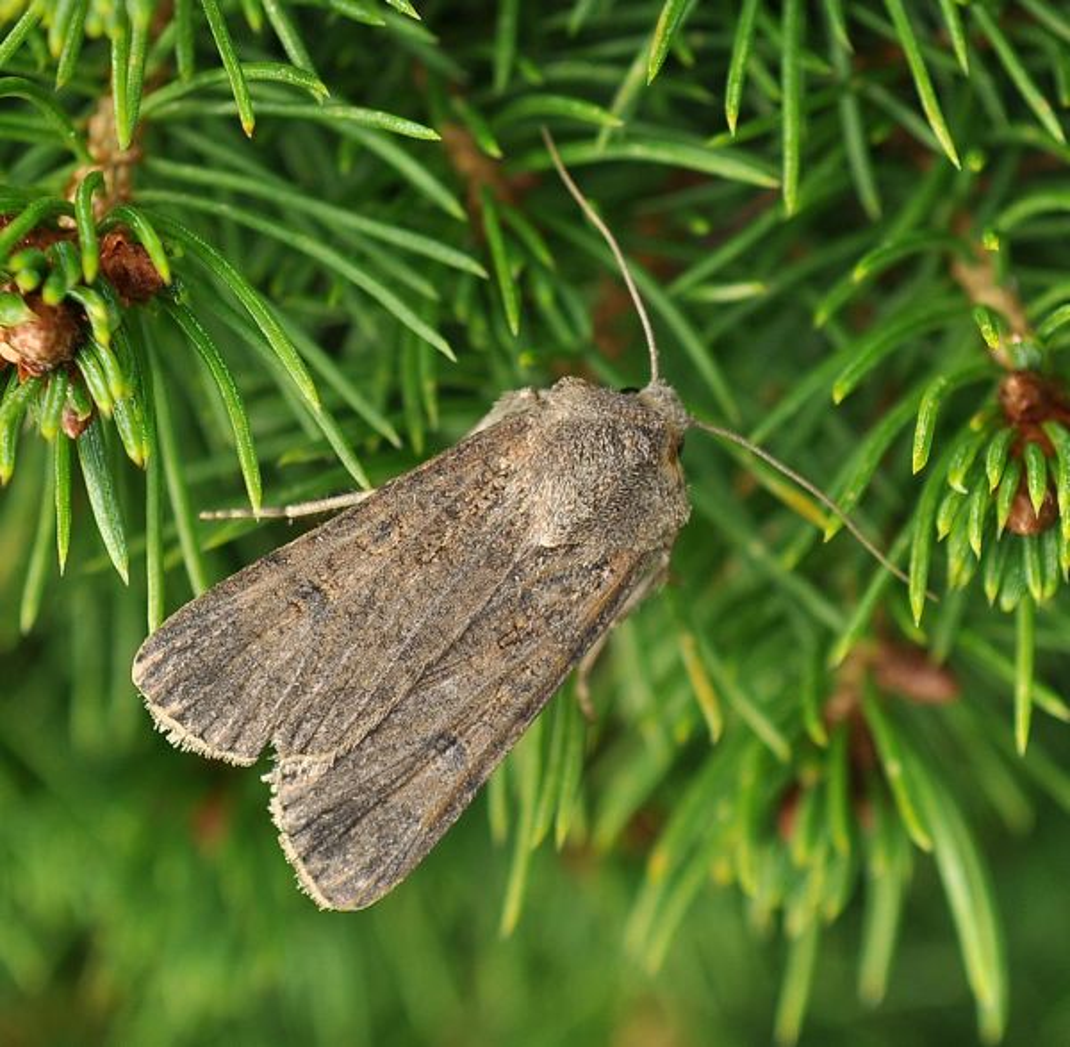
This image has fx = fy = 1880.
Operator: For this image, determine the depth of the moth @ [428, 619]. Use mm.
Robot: 65
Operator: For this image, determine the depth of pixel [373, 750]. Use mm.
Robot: 64
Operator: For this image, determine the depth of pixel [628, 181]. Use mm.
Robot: 71
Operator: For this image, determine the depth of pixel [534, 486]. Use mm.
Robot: 66
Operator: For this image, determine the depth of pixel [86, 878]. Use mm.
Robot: 78
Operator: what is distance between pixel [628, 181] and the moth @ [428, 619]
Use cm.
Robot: 1.9
